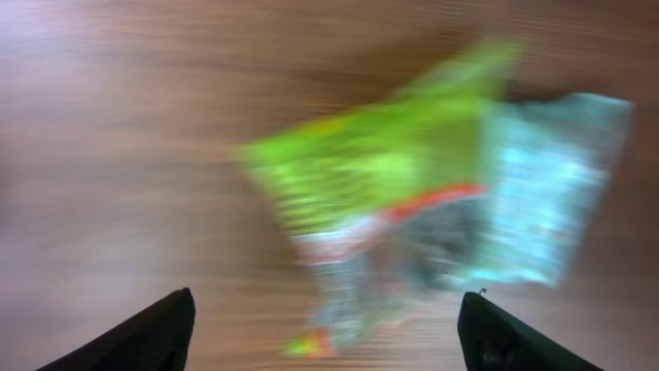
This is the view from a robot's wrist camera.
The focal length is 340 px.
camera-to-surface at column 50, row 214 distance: 19.8 cm.
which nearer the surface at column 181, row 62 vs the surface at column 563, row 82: The surface at column 181, row 62.
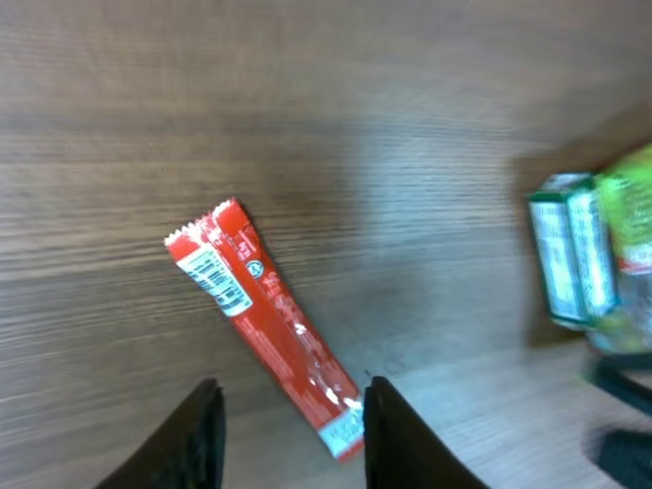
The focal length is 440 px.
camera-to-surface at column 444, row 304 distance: 26.3 cm.
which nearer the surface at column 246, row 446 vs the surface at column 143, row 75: The surface at column 143, row 75.
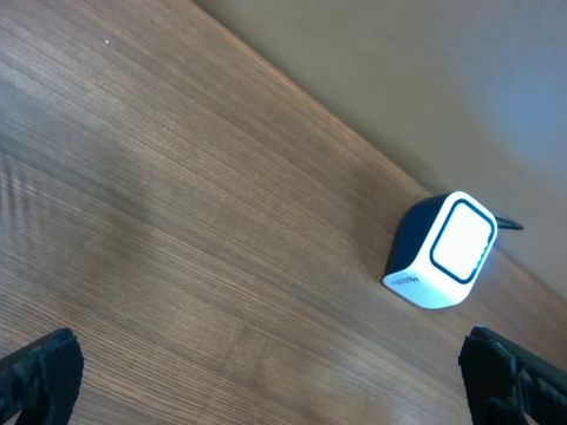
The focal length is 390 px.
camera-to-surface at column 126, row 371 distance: 31.5 cm.
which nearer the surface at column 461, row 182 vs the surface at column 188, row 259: The surface at column 188, row 259.
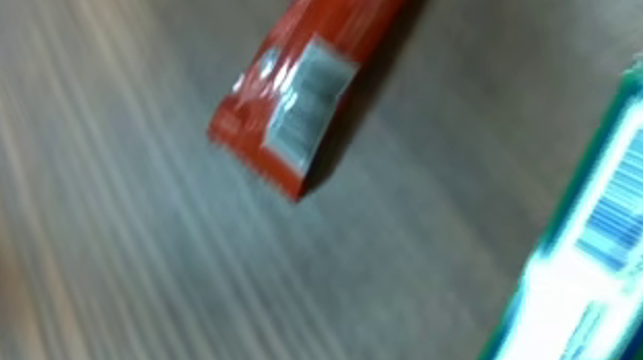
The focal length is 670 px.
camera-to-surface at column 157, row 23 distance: 24.0 cm.
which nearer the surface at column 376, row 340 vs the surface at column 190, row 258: The surface at column 376, row 340.
